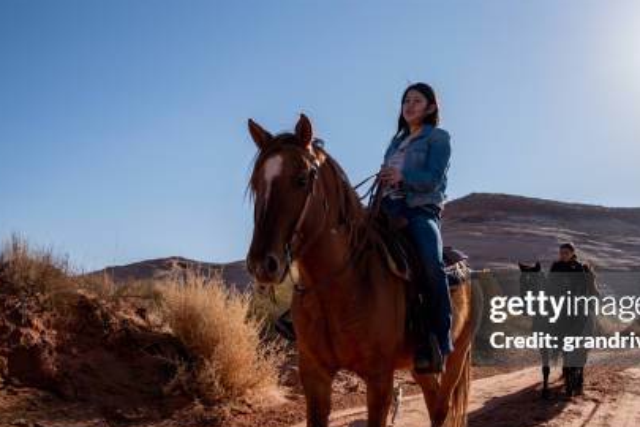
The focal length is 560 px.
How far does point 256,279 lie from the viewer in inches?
118

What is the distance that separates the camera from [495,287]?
2082cm

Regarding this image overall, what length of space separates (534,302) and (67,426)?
9.08 metres

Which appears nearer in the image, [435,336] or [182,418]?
[435,336]

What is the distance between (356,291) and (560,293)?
8.22 metres

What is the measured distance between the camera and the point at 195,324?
8452 millimetres

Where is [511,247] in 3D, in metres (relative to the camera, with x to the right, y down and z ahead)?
(18.75, 3.35, 53.55)

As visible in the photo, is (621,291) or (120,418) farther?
(621,291)

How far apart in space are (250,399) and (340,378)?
296cm

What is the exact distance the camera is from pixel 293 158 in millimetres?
3400

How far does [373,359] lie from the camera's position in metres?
3.68

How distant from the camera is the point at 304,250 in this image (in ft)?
11.6

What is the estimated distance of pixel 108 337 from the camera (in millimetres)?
8048

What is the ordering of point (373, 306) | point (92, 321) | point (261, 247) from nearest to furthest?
point (261, 247) < point (373, 306) < point (92, 321)

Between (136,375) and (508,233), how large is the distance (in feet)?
180

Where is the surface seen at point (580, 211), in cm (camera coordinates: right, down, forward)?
(3471, -29, 7174)

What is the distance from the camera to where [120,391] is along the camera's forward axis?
739 cm

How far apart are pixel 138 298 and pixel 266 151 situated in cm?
733

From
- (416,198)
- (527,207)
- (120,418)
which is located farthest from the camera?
(527,207)

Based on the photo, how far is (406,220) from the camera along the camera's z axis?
177 inches

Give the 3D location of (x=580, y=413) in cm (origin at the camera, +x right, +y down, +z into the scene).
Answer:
(378, 291, 782)

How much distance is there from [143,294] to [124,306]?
1.74 metres

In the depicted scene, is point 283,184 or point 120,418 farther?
point 120,418
